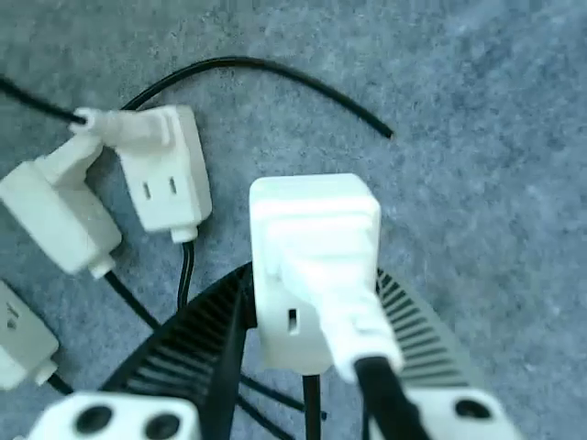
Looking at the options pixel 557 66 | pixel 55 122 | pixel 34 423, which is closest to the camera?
pixel 557 66

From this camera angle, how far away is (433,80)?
16.6cm

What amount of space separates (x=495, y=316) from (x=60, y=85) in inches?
8.89

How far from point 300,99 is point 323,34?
0.03 m

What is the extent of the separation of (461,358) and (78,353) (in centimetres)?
21.6

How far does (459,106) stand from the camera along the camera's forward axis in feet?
0.55

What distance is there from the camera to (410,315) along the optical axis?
104 mm

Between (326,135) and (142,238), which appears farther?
(142,238)

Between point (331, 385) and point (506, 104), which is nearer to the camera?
point (506, 104)

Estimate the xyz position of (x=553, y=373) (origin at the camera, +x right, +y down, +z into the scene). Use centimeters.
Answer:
(12.0, 7.0, 19.0)

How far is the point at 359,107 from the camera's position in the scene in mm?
172

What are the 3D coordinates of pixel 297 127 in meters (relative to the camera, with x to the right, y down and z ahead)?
(0.002, -0.040, 0.180)

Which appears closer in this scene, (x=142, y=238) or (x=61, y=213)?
(x=61, y=213)

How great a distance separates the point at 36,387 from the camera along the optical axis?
245 millimetres

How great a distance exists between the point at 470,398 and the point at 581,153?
0.13m

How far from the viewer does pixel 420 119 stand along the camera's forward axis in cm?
17.1

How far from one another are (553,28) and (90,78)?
19.4cm

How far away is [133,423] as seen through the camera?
0.235 ft

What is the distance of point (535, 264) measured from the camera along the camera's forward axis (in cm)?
17.8

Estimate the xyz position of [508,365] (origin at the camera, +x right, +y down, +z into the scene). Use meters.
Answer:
(0.100, 0.067, 0.192)

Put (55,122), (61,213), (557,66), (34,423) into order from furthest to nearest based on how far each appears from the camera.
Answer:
(34,423) → (55,122) → (61,213) → (557,66)

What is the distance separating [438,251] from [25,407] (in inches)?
10.13

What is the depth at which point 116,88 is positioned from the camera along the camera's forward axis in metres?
0.19
